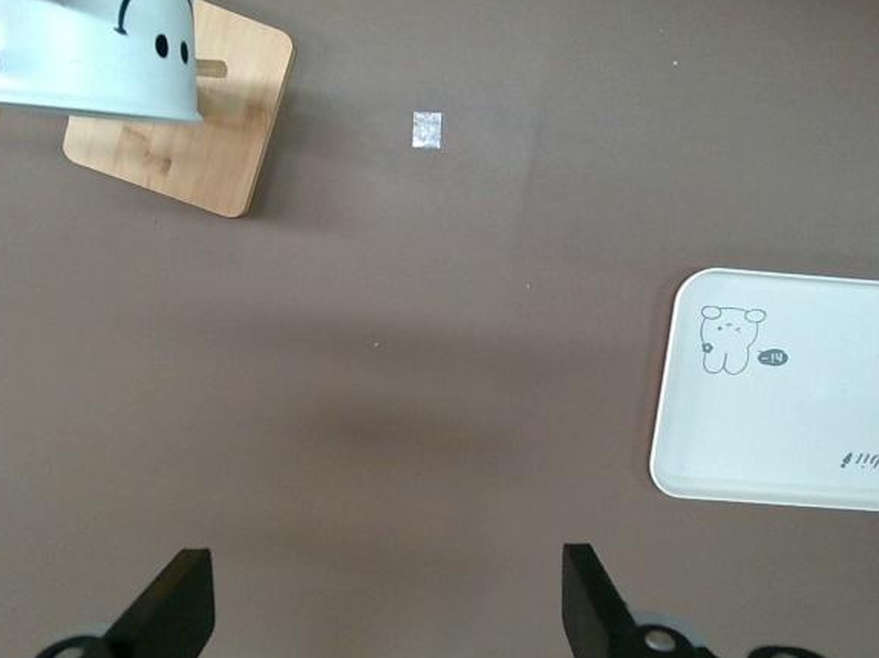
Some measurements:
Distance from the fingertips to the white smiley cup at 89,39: 226mm.
